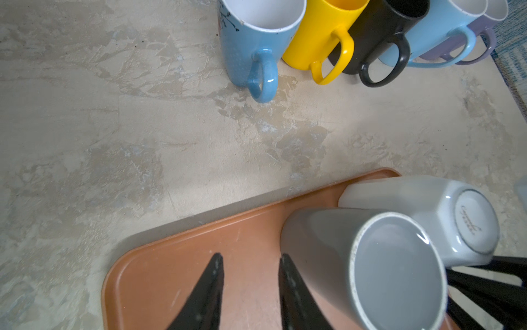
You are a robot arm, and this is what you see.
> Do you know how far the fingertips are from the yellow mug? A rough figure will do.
23 cm
